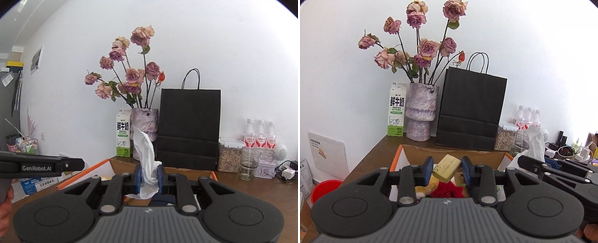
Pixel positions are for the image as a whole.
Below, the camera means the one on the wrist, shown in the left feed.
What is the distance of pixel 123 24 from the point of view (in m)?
0.690

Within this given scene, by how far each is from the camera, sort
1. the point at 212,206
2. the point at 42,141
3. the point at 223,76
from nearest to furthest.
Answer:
the point at 212,206, the point at 223,76, the point at 42,141

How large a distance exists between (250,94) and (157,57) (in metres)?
0.502

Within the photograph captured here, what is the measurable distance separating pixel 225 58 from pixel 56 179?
176.4cm

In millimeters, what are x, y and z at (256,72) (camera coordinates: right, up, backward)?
(513, 296, -462)

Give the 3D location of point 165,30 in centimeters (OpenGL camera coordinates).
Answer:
(9.0, 56.9, -60.1)

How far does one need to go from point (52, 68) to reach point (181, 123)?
137.8cm

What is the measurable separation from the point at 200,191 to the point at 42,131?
167.7cm

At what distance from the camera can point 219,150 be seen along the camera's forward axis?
50.4 centimetres

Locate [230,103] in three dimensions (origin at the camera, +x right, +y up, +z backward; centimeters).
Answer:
(37.2, 14.4, -54.4)

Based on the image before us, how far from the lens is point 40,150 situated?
1.319 m

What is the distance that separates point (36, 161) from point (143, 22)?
0.901 metres

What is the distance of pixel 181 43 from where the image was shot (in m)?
0.584

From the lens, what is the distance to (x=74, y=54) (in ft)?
2.908

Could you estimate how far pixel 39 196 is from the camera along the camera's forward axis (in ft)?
0.907

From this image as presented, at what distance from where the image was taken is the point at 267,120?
1.556 ft

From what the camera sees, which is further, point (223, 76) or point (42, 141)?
point (42, 141)

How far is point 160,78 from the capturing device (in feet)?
1.463

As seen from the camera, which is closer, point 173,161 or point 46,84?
point 173,161

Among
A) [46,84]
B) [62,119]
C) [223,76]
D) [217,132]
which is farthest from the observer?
[46,84]

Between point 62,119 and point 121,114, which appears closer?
point 121,114

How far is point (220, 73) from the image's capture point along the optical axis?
0.540 metres

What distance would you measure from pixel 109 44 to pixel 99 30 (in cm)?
21.0
